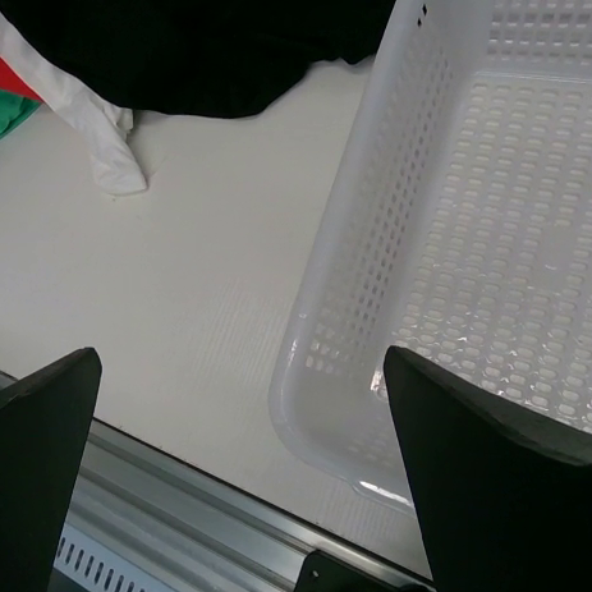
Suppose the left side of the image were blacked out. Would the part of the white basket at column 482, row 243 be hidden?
no
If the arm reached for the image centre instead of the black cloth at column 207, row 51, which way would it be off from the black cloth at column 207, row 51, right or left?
right
